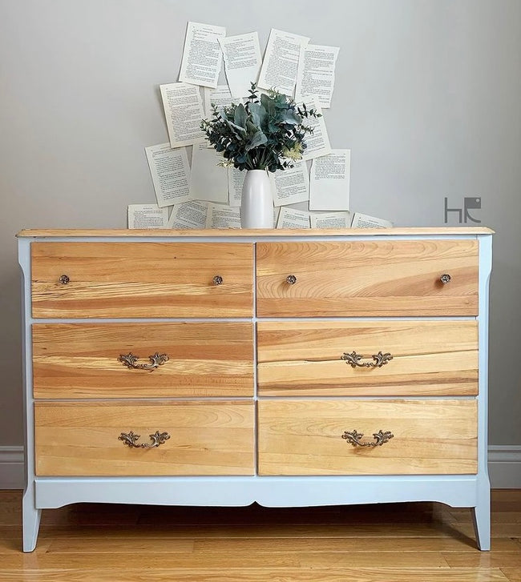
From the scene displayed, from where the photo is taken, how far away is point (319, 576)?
160cm

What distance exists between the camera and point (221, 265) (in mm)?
1670

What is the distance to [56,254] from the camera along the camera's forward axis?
167cm

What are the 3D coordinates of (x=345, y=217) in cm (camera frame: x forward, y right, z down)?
(223, 29, -26)

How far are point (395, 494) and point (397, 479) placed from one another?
0.04 meters

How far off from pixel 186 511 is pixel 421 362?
0.91 m

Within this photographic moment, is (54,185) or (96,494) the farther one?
(54,185)

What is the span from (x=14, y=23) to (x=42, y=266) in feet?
3.38

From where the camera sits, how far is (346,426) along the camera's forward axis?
1.70 metres

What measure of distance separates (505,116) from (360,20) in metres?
0.60

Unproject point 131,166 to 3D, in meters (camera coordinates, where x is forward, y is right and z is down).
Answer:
(2.21, -0.44, -0.43)

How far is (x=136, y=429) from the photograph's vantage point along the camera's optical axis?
169cm

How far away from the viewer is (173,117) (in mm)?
2195

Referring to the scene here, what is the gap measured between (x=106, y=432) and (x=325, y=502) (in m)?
0.61

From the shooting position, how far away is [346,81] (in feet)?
7.25

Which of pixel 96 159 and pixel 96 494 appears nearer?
pixel 96 494

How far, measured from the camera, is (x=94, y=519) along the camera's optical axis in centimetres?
198

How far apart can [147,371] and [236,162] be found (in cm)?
67

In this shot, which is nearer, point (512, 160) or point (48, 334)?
point (48, 334)

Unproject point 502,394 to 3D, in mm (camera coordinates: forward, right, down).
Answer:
(2273, 859, 367)

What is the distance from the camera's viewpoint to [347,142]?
2221mm
